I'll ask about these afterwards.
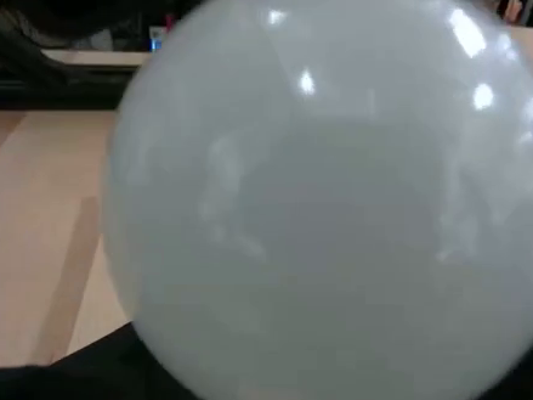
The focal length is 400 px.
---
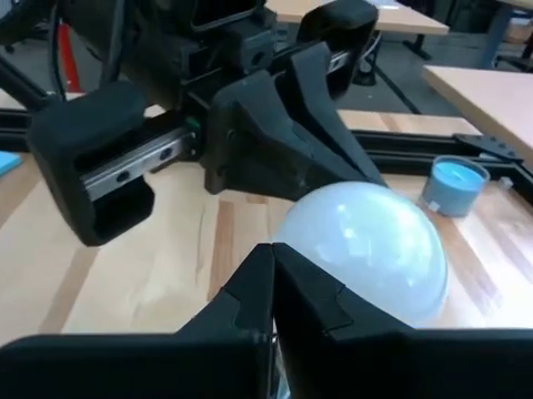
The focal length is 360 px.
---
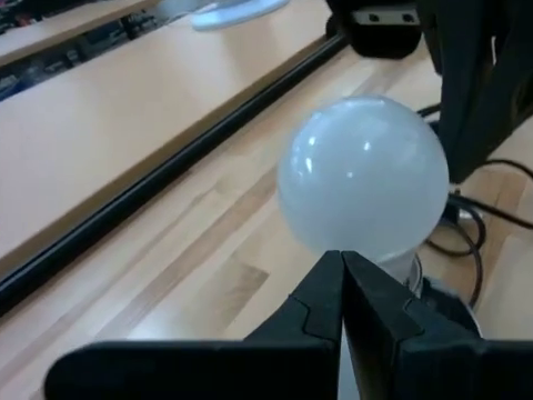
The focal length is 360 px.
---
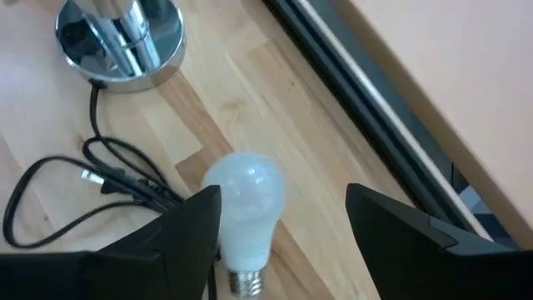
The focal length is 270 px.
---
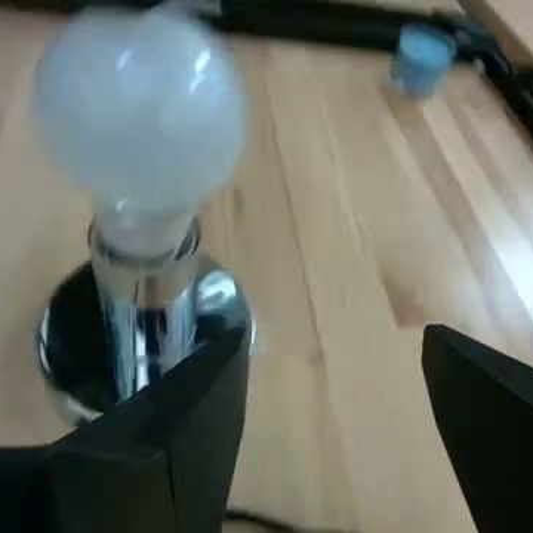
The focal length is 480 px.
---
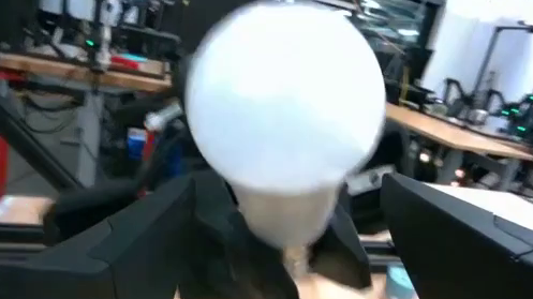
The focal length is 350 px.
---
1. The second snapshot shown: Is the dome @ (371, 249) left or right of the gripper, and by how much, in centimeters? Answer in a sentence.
It comes to 3.0 cm to the right.
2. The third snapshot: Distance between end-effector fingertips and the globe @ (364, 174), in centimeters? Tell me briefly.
Close to 2.9 cm.
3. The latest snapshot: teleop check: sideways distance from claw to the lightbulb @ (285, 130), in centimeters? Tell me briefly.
0.5 cm to the left, approximately.
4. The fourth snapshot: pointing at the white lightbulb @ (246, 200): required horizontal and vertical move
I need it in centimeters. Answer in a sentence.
Correction is 2.2 cm to the left and 2.9 cm down.
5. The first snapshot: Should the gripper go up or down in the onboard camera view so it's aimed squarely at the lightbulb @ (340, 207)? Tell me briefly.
Up from the camera's view.
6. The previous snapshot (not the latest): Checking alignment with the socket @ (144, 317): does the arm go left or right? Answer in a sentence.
It's left for the socket @ (144, 317).
